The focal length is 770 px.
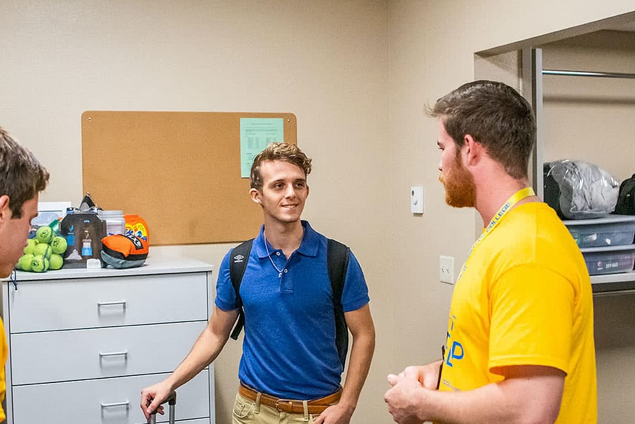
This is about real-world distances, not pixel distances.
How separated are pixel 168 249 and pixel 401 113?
123 cm

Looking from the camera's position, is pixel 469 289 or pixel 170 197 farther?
pixel 170 197

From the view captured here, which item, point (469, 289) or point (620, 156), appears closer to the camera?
point (469, 289)

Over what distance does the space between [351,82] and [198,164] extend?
83 cm

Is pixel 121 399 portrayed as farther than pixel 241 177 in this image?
No

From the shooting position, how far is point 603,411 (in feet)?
13.1

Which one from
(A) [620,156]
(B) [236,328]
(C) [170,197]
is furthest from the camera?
(A) [620,156]

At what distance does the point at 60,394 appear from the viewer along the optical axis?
2652 millimetres

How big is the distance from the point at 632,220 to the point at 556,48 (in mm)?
889

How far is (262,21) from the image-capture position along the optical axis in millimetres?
3445

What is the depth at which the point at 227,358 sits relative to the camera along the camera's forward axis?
10.9ft

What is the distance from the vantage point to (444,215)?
10.7ft

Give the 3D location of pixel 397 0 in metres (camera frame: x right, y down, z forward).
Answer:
(0.37, -0.98, 3.61)

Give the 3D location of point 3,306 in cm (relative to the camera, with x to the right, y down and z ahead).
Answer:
(-108, 33, 261)

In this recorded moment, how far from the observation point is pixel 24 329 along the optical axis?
2610 mm

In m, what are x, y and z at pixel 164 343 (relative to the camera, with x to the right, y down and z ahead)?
(-0.56, 0.48, 2.78)

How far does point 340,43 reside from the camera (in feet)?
11.8

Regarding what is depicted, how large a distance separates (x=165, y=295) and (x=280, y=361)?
0.67m

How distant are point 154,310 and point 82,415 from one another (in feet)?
1.43

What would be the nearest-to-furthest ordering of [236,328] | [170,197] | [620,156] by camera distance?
[236,328], [170,197], [620,156]

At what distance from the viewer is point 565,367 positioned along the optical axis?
1330 mm

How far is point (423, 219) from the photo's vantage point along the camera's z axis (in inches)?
134

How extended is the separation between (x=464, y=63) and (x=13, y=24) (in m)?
1.81
